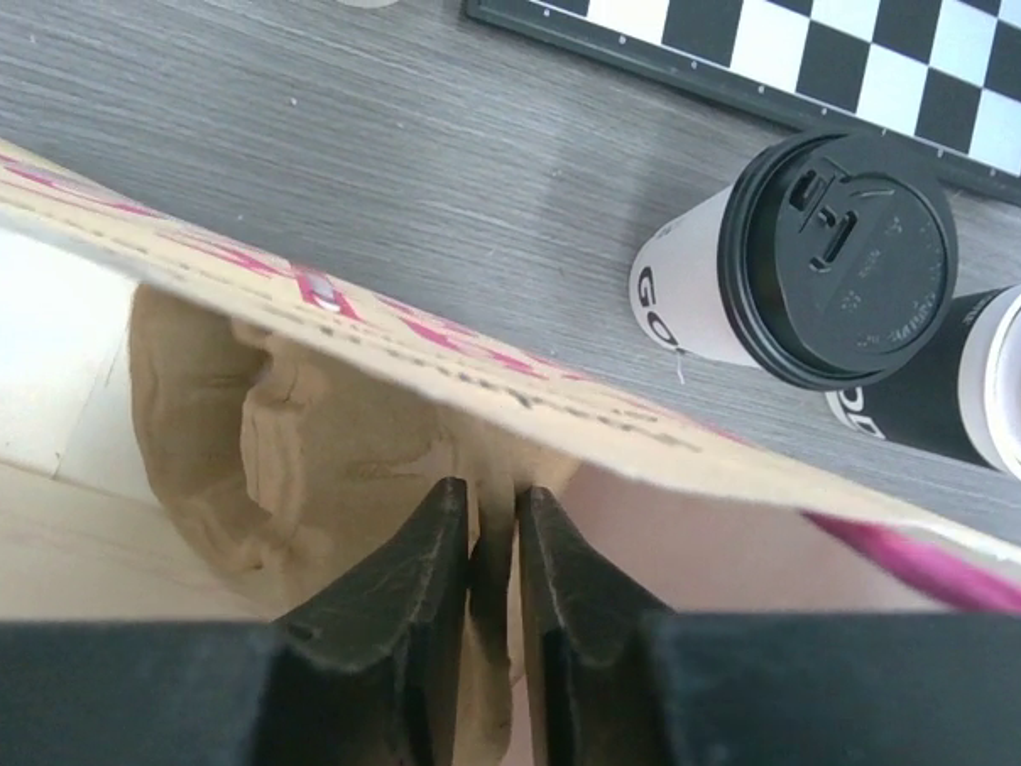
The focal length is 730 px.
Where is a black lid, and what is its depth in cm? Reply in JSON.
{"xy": [835, 232], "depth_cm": 24.2}
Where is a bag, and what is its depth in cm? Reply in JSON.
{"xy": [100, 465], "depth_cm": 27.3}
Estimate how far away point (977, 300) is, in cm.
30.1
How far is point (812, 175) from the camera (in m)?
0.23
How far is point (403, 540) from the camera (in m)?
0.11
